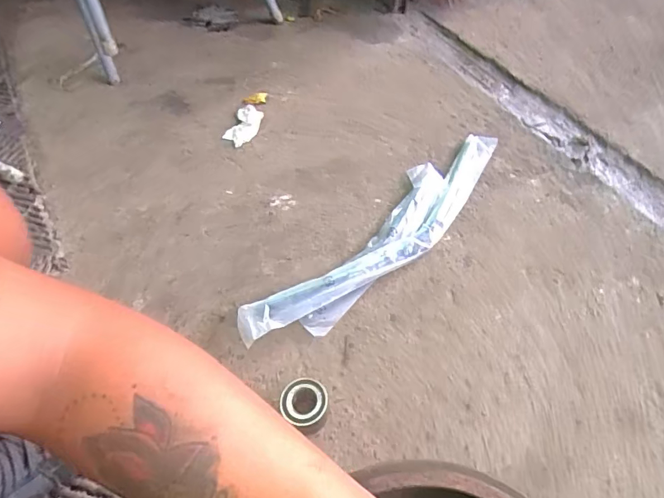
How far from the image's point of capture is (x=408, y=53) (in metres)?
1.010

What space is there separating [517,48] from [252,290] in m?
0.870

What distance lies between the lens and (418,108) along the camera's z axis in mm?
901

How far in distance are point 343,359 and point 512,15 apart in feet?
3.355

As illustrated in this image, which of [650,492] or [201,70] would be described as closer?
[650,492]

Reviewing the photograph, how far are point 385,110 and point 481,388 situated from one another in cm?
59.0

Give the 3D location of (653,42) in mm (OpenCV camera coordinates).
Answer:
(785, -505, 995)

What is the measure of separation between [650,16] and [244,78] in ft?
3.387

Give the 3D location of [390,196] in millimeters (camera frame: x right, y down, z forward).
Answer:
(106, -95, 781)

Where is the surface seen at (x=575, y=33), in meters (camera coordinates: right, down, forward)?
(0.605, -0.535, 1.029)

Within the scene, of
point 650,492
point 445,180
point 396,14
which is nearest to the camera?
point 650,492

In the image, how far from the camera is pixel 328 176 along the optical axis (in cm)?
81.7

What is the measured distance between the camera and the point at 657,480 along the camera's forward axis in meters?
0.495

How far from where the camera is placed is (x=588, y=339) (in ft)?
1.972

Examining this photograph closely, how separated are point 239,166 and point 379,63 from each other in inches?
17.03

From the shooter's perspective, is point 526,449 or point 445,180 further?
point 445,180

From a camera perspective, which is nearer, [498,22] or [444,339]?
[444,339]

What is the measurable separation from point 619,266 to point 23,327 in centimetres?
74.8

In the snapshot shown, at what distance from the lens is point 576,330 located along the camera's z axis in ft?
2.002

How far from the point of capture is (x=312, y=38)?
1.042 m

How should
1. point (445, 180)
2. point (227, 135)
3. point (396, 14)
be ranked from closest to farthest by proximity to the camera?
point (445, 180), point (227, 135), point (396, 14)

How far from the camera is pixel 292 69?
99.5cm

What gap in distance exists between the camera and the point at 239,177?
811 mm
